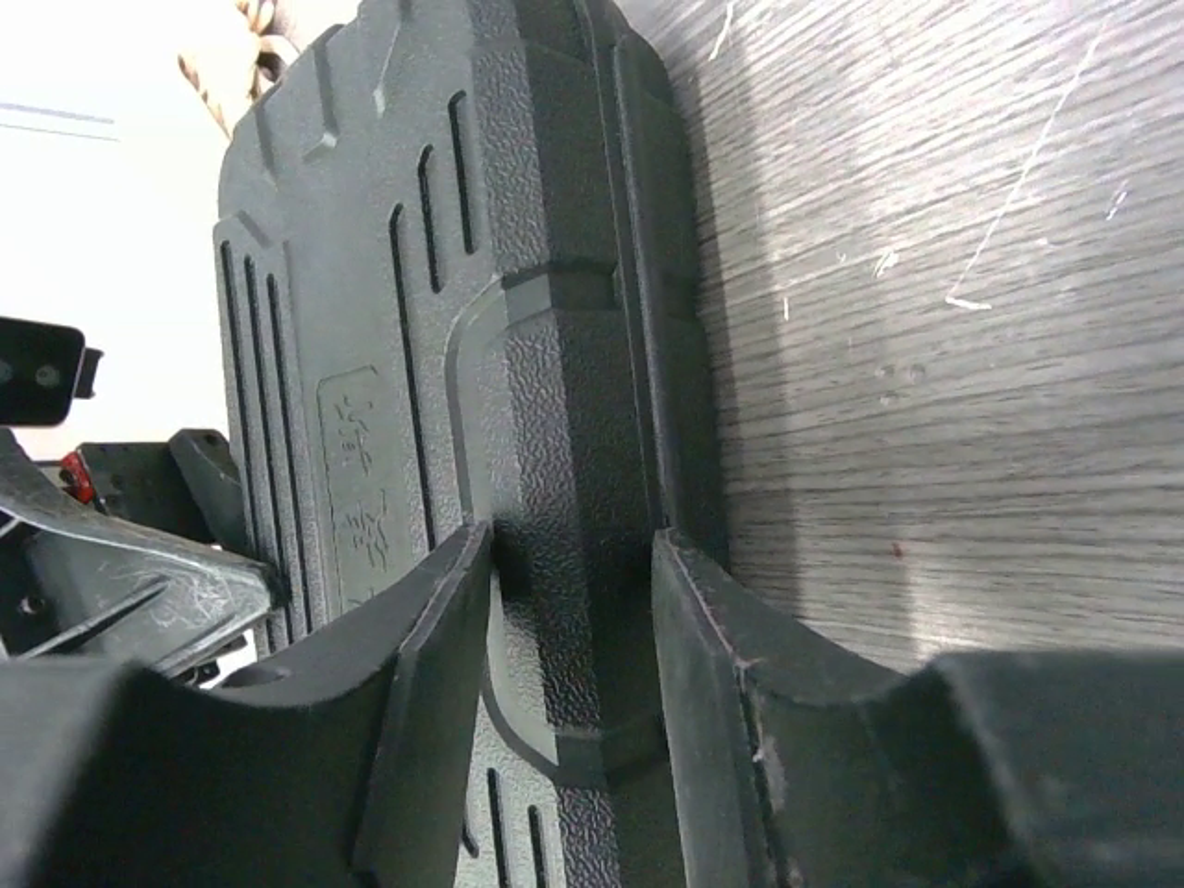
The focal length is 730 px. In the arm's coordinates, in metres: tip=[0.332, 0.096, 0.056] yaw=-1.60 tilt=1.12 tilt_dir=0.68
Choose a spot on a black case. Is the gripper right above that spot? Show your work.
Black case: at (454, 239)
Where the gripper would land: (571, 539)
Gap right in the image ≈ -0.024 m
Gap up in the image ≈ 0.061 m
Image right, in the arm's axes = (cos(yaw), sin(yaw)) = (cos(-1.60), sin(-1.60)) = (-0.029, -1.000)
Image up, in the arm's axes = (-sin(yaw), cos(yaw)) = (1.000, -0.029)
Move = gap right × image right + gap up × image up = -0.024 × (-0.029, -1.000) + 0.061 × (1.000, -0.029) = (0.062, 0.022) m
Goal = tip + move = (0.332, 0.096) + (0.062, 0.022) = (0.394, 0.118) m
Distance to move = √(0.062² + 0.022²) = 0.066 m
Lined up (within 0.02 m)? 0.066 ≥ 0.02, so no
